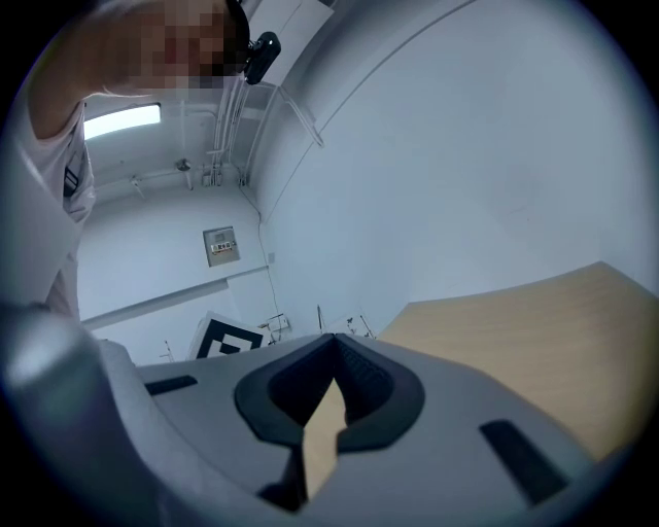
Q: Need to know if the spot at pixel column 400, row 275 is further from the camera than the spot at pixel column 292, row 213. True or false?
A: false
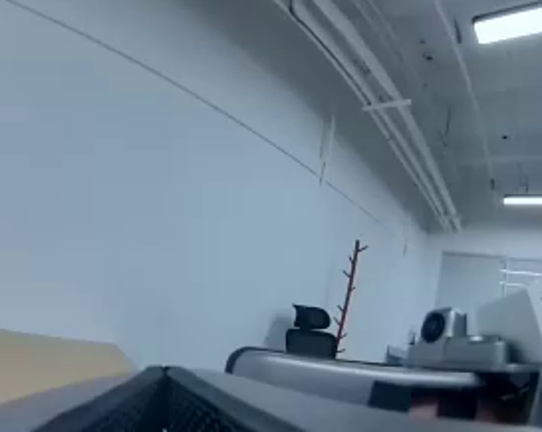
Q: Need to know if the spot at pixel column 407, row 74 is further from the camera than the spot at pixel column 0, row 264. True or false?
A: true
